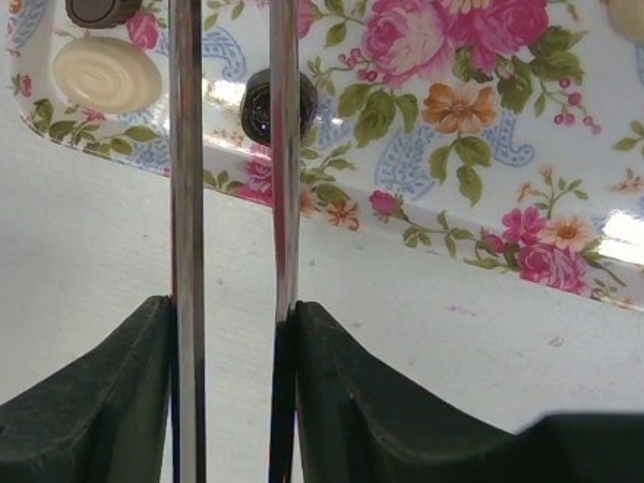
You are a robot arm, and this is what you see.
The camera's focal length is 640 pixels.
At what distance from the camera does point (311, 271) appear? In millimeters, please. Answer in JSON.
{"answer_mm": 264}

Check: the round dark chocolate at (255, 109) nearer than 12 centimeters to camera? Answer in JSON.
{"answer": false}

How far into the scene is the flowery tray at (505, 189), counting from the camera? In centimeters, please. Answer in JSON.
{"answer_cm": 24.3}

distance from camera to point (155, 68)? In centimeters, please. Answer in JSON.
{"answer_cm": 22.6}

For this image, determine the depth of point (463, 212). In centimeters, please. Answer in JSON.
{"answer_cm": 24.8}

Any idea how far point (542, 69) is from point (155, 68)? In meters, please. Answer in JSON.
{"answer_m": 0.135}

